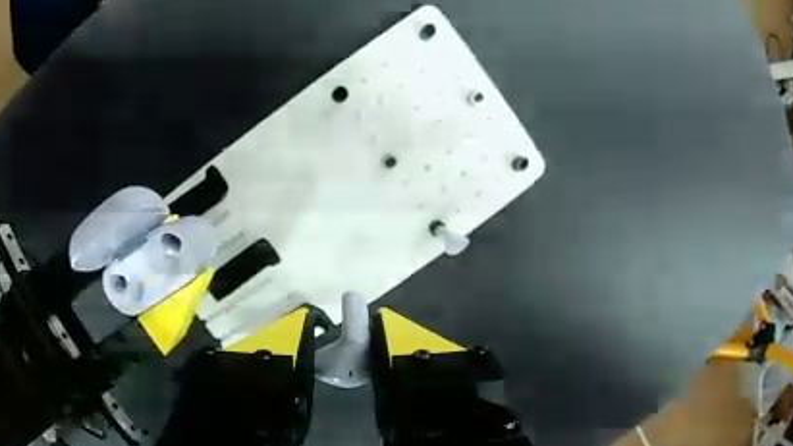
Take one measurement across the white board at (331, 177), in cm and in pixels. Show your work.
Actual size: about 15.8 cm
Opposite edges: (281, 107), (404, 279)
Size in the image = sqrt((404 - 281)^2 + (279 - 107)^2) = 211 px
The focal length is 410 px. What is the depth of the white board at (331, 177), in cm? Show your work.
Depth = focal length * actual size / size in the image = 410 * 15.8 / 211 = 30.7 cm
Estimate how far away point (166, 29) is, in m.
0.302
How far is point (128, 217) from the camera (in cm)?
12.8
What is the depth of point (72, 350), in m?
0.156
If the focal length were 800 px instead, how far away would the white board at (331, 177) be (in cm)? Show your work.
Depth = focal length * actual size / size in the image = 800 * 15.8 / 211 = 59.9 cm
